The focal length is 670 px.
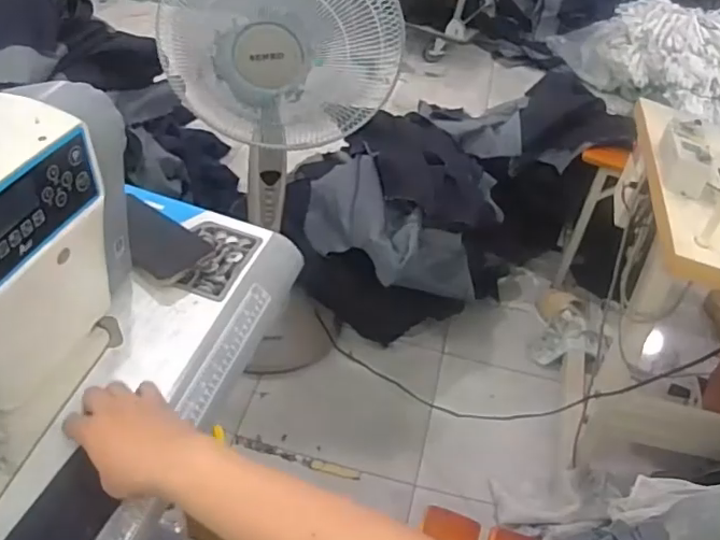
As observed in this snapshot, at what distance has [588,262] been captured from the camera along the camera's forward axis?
182.2 centimetres

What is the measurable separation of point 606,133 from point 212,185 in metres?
0.998

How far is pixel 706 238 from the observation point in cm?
85.0

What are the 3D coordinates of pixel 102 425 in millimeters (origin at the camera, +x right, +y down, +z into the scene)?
(-191, 116, 457)

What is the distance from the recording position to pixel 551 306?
5.324 ft

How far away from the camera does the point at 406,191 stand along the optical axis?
1.392m

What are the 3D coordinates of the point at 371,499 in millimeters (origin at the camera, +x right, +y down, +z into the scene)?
(22, 459, 1270)

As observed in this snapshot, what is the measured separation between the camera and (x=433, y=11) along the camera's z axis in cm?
249.9

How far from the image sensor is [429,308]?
1508mm

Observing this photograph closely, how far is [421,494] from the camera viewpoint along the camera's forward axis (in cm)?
126.9

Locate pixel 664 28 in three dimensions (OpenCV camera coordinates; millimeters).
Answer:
(1325, -1050, 2533)

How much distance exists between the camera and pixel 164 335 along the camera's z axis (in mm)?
613

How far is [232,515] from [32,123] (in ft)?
1.067

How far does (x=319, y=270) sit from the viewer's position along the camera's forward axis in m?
1.451
